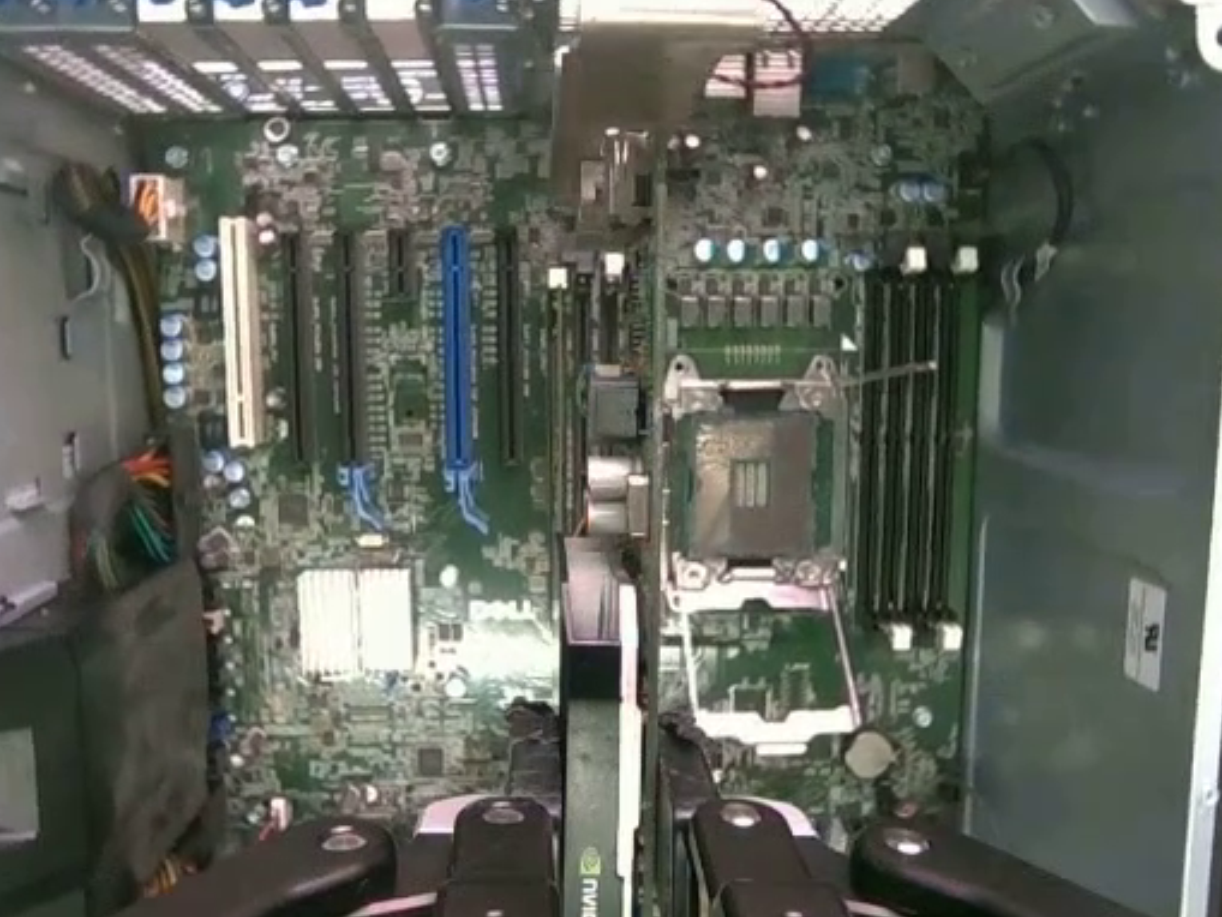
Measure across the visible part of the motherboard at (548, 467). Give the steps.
Physical size ≈ 30.4 cm
Opposite edges: (206, 490), (970, 439)
Size in pixels = sqrt((970 - 206)^2 + (490 - 439)^2) = 766 px
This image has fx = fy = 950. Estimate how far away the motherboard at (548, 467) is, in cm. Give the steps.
Distance = focal length * physical size / size in pixels = 950 * 30.4 / 766 = 37.7 cm
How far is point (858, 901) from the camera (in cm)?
9.7
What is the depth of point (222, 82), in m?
0.309
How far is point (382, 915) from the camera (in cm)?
9.4
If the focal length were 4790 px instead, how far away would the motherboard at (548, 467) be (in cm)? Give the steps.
Distance = focal length * physical size / size in pixels = 4790 * 30.4 / 766 = 190.1 cm
